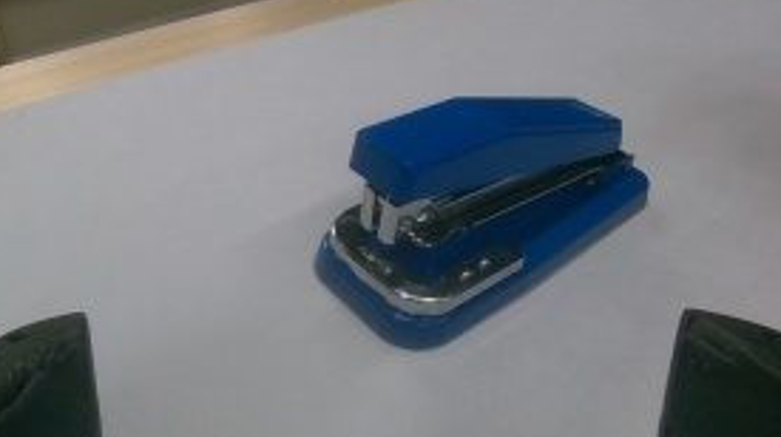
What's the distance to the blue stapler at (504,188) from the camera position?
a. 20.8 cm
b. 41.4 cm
a
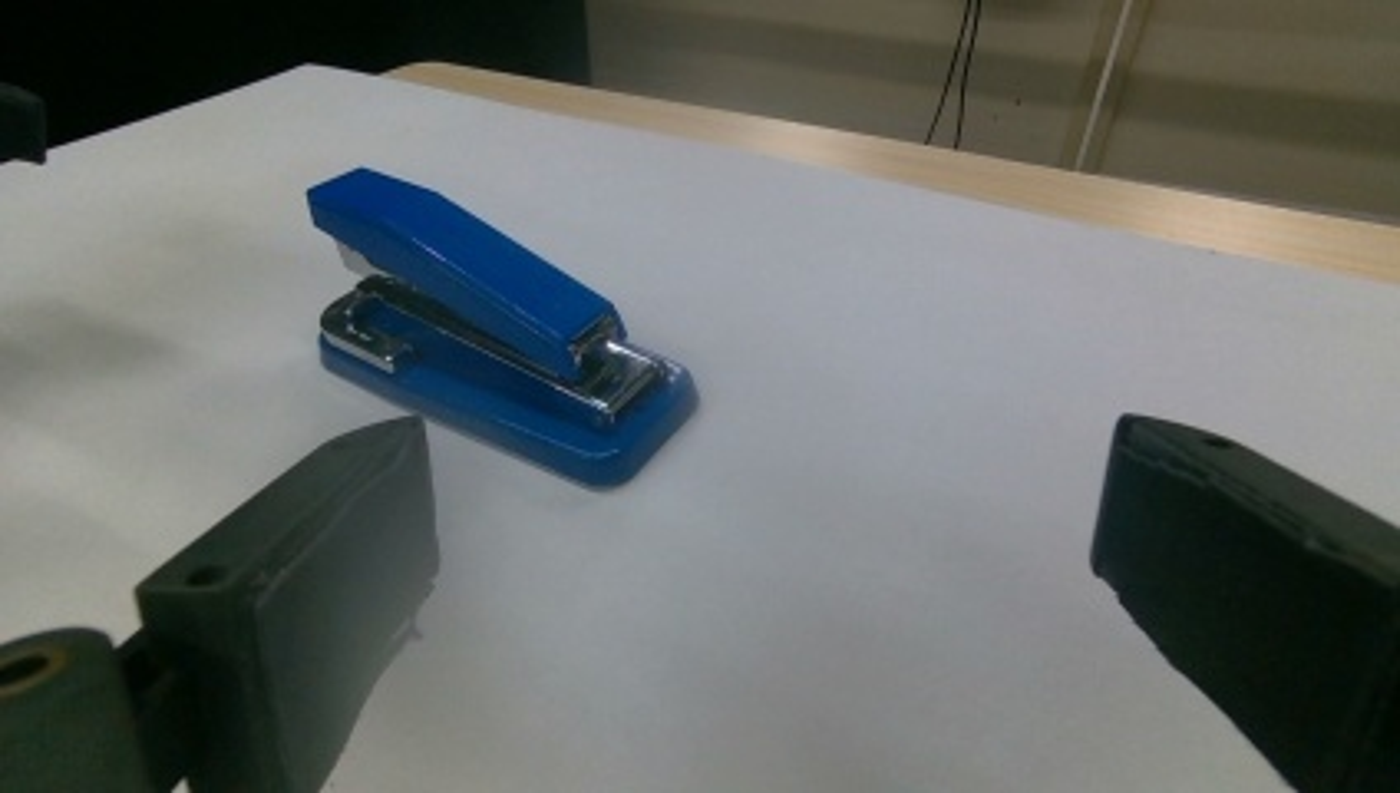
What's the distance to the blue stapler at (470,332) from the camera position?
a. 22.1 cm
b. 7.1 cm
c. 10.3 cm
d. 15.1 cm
a
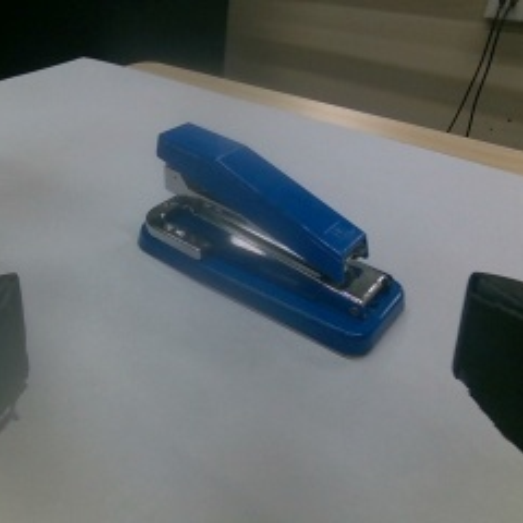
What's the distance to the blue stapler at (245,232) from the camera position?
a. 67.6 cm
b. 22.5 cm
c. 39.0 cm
b
